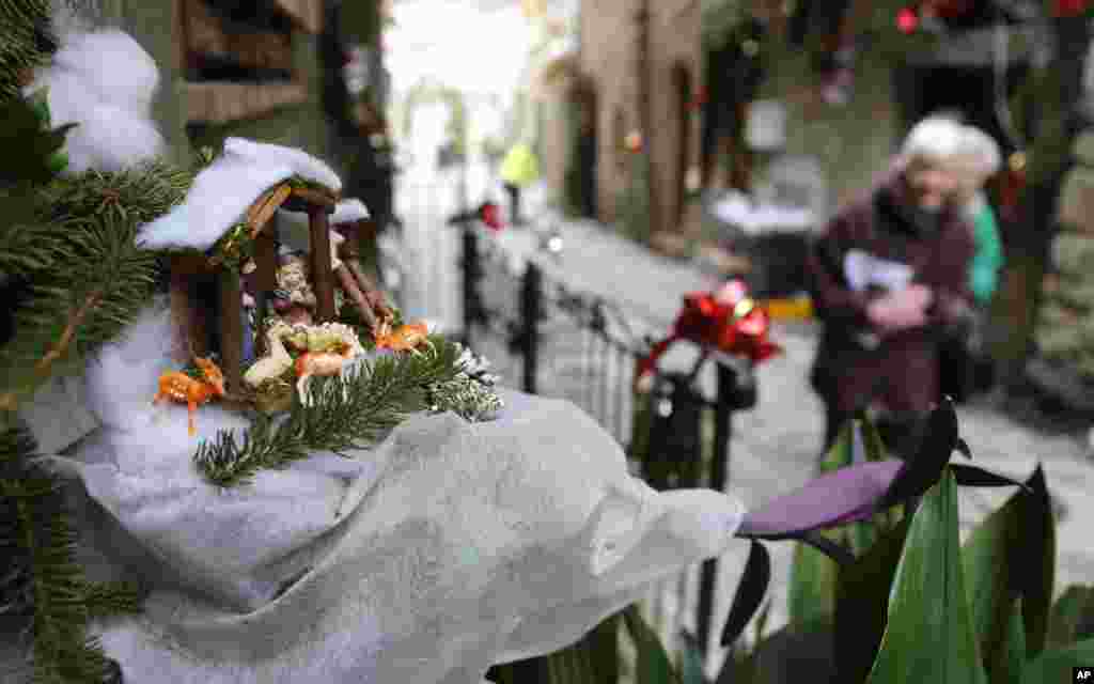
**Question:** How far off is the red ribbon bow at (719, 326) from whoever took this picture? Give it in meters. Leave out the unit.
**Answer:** 2.491

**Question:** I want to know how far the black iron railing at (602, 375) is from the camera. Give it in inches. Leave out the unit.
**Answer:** 111.8

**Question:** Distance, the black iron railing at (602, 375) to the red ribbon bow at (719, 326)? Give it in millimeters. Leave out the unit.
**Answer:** 410

